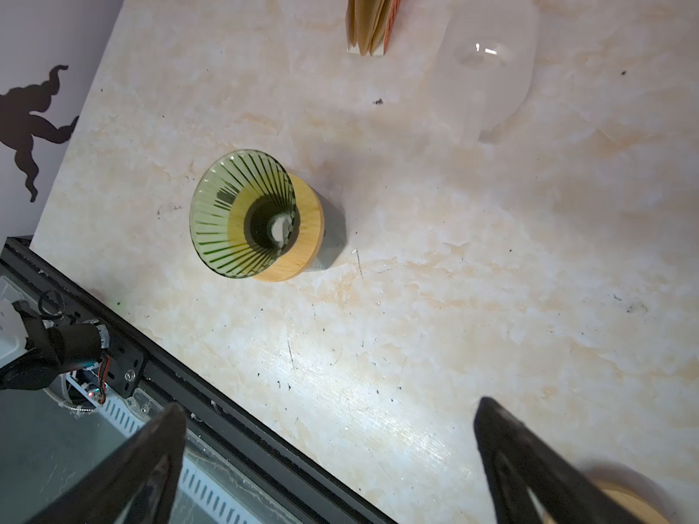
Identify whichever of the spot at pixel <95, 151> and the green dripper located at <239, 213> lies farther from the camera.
spot at pixel <95, 151>
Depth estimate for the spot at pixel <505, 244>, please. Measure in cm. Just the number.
32.8
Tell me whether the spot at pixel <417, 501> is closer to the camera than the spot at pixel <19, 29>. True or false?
True.
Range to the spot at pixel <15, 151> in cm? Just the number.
48.7
